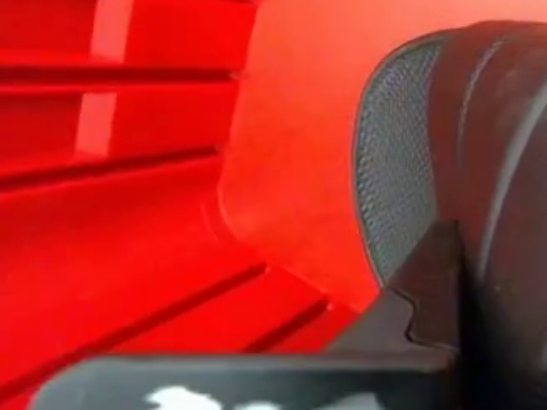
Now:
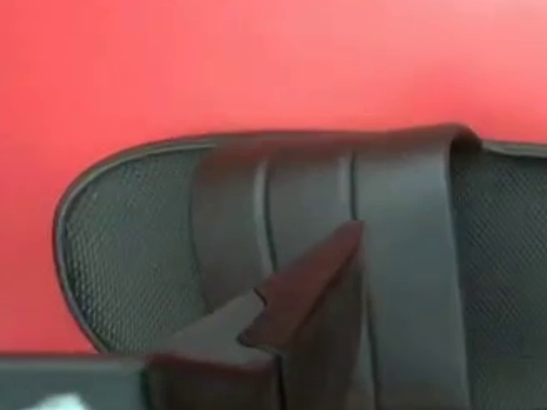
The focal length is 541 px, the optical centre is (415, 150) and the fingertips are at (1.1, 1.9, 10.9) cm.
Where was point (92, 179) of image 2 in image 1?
[385, 67]
